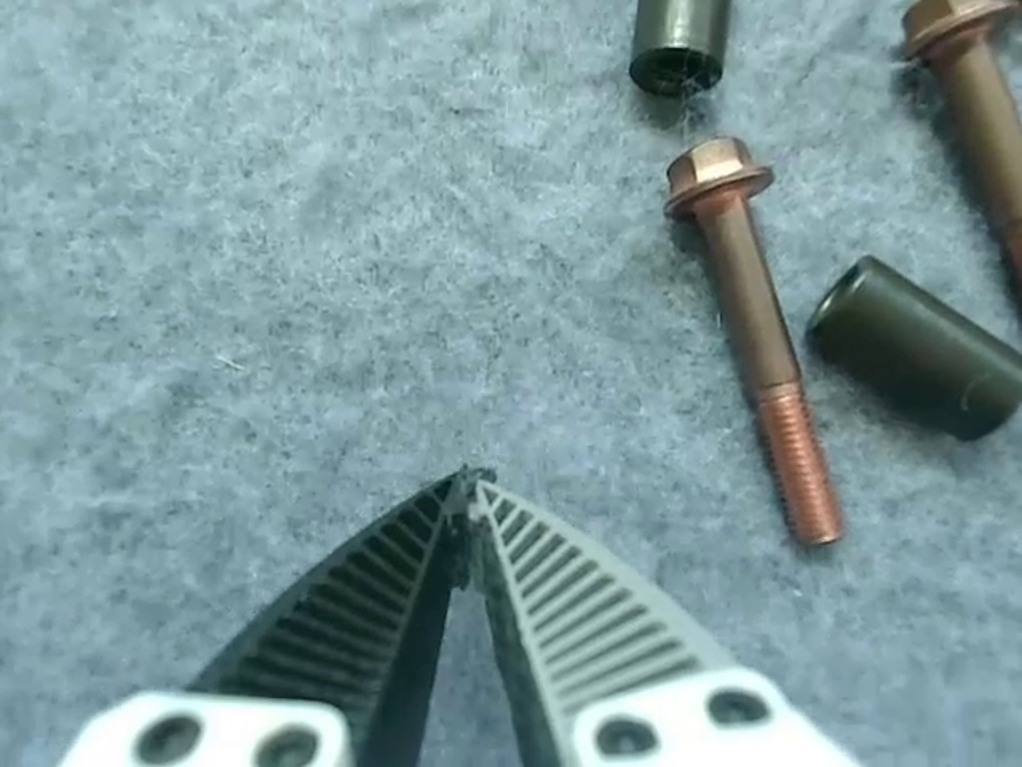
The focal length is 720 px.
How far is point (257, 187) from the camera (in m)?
0.148
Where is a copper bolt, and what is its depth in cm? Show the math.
Location: (714, 179)
Opposite edges: (709, 142), (779, 486)
Size in the image = sqrt((779 - 709)^2 + (486 - 142)^2) = 351 px
Actual size: about 6.4 cm
Distance from the camera = focal length * actual size / size in the image = 720 * 6.4 / 351 = 13.1 cm
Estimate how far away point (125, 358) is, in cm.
14.6
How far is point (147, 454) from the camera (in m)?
0.144
